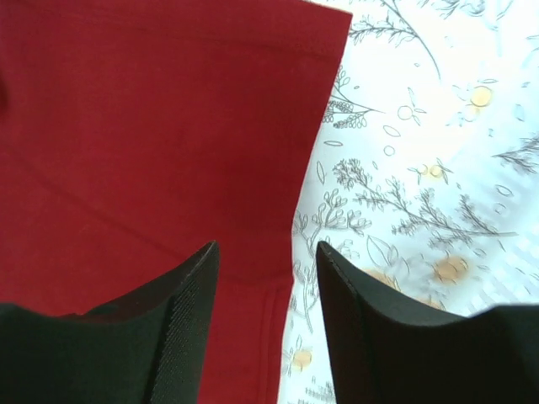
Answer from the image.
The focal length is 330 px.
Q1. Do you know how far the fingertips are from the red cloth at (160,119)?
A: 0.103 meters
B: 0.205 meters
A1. A

